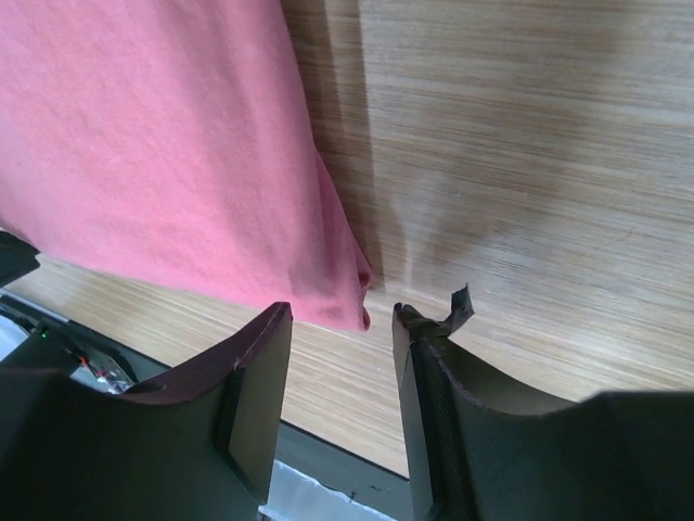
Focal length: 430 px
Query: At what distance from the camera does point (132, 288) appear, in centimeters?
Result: Maybe 29.5 centimeters.
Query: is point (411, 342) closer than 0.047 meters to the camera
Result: nope
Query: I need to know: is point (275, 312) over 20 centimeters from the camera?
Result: nope
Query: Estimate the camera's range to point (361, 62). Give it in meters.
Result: Estimated at 0.108 meters.
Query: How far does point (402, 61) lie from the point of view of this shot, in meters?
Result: Its depth is about 0.103 meters.
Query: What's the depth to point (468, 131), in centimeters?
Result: About 10.8 centimeters from the camera.
